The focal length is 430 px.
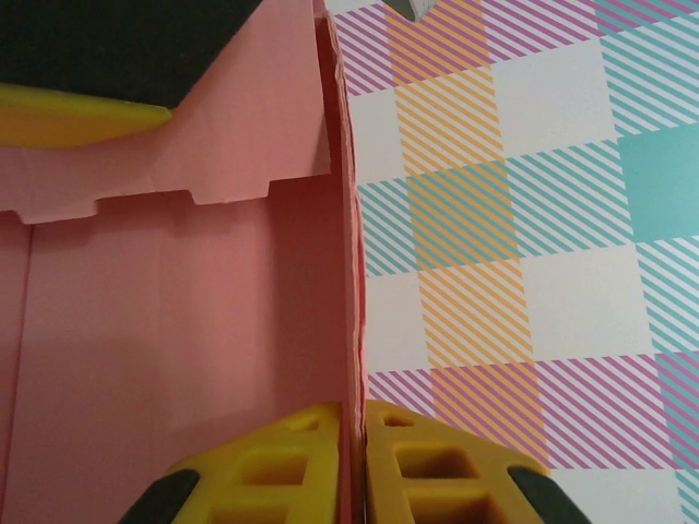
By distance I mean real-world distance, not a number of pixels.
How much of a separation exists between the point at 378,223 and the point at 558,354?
0.605ft

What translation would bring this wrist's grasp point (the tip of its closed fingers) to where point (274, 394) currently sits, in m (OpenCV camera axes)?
(-0.020, 0.000, 0.020)

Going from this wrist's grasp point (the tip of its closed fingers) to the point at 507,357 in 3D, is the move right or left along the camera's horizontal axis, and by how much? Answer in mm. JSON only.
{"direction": "right", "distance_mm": 133}

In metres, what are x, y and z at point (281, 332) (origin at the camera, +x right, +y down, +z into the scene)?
(-0.017, 0.018, 0.115)

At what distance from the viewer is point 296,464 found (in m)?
0.070

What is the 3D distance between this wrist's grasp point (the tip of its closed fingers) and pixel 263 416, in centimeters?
3.0

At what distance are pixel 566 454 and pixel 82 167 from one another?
0.378 meters

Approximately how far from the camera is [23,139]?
85mm

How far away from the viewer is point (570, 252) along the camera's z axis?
344mm

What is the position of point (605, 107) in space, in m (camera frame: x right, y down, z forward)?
(0.210, -0.126, 0.342)

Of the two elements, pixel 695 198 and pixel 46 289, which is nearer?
pixel 46 289

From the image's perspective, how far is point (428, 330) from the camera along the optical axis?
0.373m

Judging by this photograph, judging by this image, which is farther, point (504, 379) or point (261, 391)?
point (504, 379)

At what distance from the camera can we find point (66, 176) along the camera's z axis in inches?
3.88

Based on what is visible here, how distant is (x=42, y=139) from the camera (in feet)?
0.280

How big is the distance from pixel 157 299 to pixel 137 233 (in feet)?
0.064

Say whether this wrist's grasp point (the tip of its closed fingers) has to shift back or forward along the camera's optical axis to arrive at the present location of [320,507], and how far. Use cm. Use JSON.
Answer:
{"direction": "back", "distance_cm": 3.8}

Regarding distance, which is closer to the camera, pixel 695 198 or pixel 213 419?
pixel 213 419

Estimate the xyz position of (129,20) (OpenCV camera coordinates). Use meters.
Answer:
(-0.034, -0.038, 0.067)

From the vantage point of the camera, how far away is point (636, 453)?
1.058 feet

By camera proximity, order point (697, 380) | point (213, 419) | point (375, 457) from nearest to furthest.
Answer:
point (375, 457) → point (213, 419) → point (697, 380)

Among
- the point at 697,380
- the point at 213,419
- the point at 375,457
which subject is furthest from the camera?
the point at 697,380

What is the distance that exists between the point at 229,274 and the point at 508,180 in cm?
30.6

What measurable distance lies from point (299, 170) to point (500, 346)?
1.010 feet

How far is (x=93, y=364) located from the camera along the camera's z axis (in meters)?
0.115

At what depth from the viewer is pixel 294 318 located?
4.55 inches

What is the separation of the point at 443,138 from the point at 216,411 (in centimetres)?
32.8
